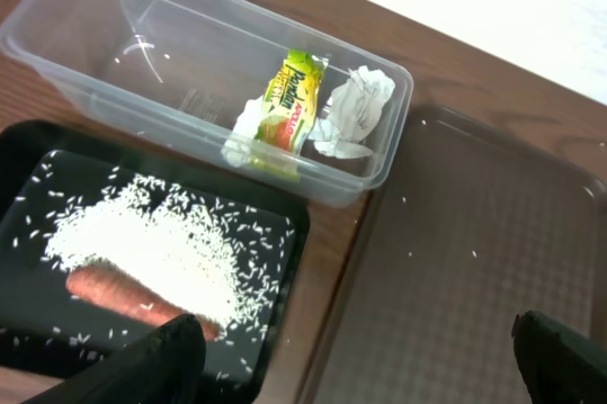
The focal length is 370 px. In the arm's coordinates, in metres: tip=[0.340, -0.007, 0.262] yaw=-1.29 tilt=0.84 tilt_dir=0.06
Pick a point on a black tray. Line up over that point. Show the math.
Black tray: pixel (29, 288)
Going straight down, the gripper lands at: (284, 335)
Gap right in the image ≈ -0.217 m
Gap up in the image ≈ 0.034 m
Image right, in the arm's axes = (cos(yaw), sin(yaw)) = (cos(-1.29), sin(-1.29)) = (0.277, -0.961)
Image up, in the arm's axes = (-sin(yaw), cos(yaw)) = (0.961, 0.277)
Move = gap right × image right + gap up × image up = -0.217 × (0.277, -0.961) + 0.034 × (0.961, 0.277) = (-0.027, 0.218) m
Target = tip + move = (0.340, -0.007) + (-0.027, 0.218) = (0.313, 0.211) m
Distance to move = √((-0.027)² + 0.218²) = 0.220 m
Lined up before moving (within 0.02 m)? 0.220 ≥ 0.02, so no
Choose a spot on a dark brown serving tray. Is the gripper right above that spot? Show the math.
Dark brown serving tray: pixel (484, 247)
Going straight down, the gripper lands at: (284, 335)
Gap right in the image ≈ 0.215 m
Gap up in the image ≈ 0.097 m
Image right, in the arm's axes = (cos(yaw), sin(yaw)) = (cos(-1.29), sin(-1.29)) = (0.277, -0.961)
Image up, in the arm's axes = (-sin(yaw), cos(yaw)) = (0.961, 0.277)
Move = gap right × image right + gap up × image up = 0.215 × (0.277, -0.961) + 0.097 × (0.961, 0.277) = (0.153, -0.180) m
Target = tip + move = (0.340, -0.007) + (0.153, -0.180) = (0.493, -0.187) m
Distance to move = √(0.153² + (-0.180)²) = 0.236 m
Lined up (within 0.02 m)? 0.236 ≥ 0.02, so no
